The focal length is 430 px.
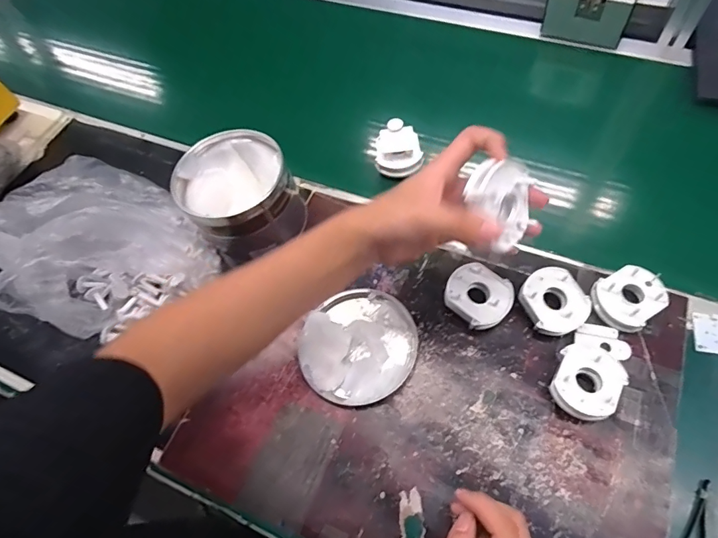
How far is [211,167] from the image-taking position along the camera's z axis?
1.748ft

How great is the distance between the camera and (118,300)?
0.549 meters

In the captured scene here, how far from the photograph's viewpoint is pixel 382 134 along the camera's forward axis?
0.591m

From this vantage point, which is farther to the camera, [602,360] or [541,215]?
[541,215]

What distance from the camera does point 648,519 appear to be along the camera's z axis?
0.363 metres

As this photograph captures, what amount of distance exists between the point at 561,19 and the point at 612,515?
689 millimetres

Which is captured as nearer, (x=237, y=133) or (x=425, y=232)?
(x=425, y=232)

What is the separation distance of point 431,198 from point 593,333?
0.826ft

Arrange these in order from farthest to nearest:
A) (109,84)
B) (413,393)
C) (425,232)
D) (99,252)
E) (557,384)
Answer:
(109,84), (99,252), (413,393), (557,384), (425,232)

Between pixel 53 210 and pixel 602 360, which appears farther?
pixel 53 210

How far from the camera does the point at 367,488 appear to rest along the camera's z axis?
418 millimetres

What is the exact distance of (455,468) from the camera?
0.410 m

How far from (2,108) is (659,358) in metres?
1.035

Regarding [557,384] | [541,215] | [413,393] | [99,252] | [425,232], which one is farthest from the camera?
[541,215]

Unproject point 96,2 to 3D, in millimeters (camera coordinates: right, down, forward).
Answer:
(-700, -719, 1226)

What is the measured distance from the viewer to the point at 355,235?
1.171 feet

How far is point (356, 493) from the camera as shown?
41.8 centimetres

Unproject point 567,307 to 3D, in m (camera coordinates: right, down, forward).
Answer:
(0.222, 0.041, 0.434)

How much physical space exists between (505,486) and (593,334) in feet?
0.605

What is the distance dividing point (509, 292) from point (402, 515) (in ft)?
0.805

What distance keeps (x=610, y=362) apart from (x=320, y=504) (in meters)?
0.315

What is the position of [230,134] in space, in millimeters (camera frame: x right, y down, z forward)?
(-149, -159, 524)

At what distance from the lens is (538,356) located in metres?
0.445
